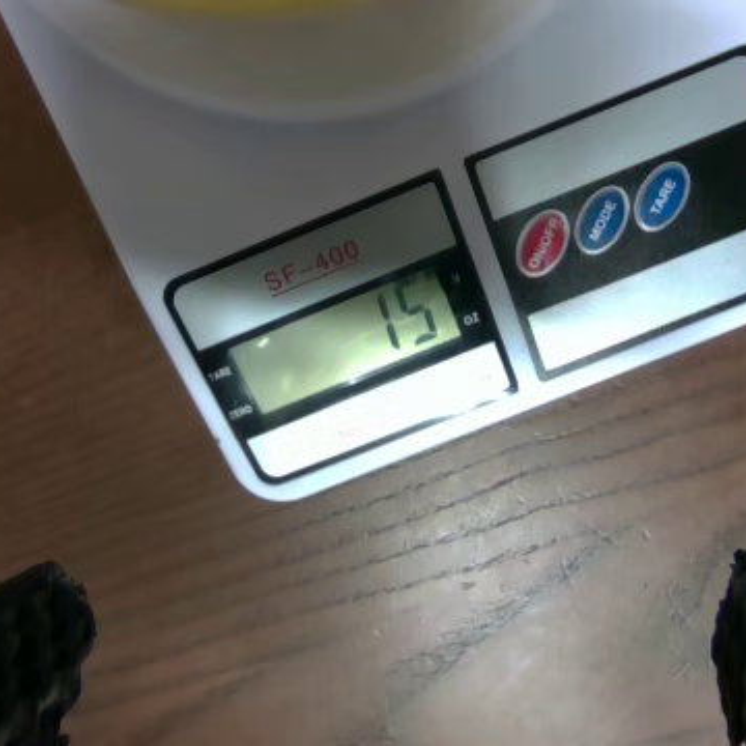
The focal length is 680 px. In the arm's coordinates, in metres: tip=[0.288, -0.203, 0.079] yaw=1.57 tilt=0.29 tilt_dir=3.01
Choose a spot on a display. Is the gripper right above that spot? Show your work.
Display: pixel (394, 322)
Spot straight below the gripper: (392, 459)
Gap right in the image ≈ 0.001 m
Gap up in the image ≈ 0.035 m
Image right, in the arm's axes = (cos(yaw), sin(yaw)) = (cos(1.57), sin(1.57)) = (0.001, 1.000)
Image up, in the arm's axes = (-sin(yaw), cos(yaw)) = (-1.000, 0.001)
Move = gap right × image right + gap up × image up = 0.001 × (0.001, 1.000) + 0.035 × (-1.000, 0.001) = (-0.035, 0.001) m
Goal = tip + move = (0.288, -0.203) + (-0.035, 0.001) = (0.253, -0.202) m
Length of the move = √((-0.035)² + 0.001²) = 0.035 m
Lined up (within 0.02 m)? 0.035 ≥ 0.02, so no
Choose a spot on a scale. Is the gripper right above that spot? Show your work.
Scale: pixel (417, 262)
Spot straight below the gripper: (392, 459)
Gap right in the image ≈ 0.006 m
Gap up in the image ≈ 0.048 m
Image right, in the arm's axes = (cos(yaw), sin(yaw)) = (cos(1.57), sin(1.57)) = (0.001, 1.000)
Image up, in the arm's axes = (-sin(yaw), cos(yaw)) = (-1.000, 0.001)
Move = gap right × image right + gap up × image up = 0.006 × (0.001, 1.000) + 0.048 × (-1.000, 0.001) = (-0.048, 0.006) m
Goal = tip + move = (0.288, -0.203) + (-0.048, 0.006) = (0.240, -0.197) m
Length of the move = √((-0.048)² + 0.006²) = 0.048 m
Lined up (within 0.02 m)? 0.048 ≥ 0.02, so no
